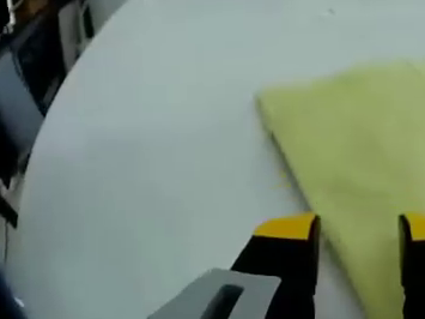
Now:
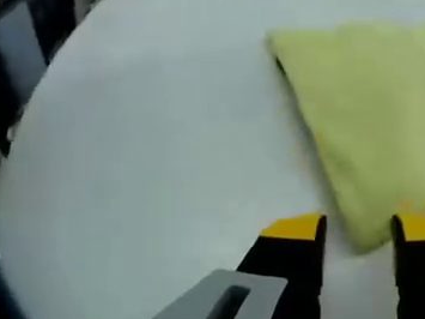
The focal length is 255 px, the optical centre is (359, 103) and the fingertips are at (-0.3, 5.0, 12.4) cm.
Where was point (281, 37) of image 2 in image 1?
[271, 100]
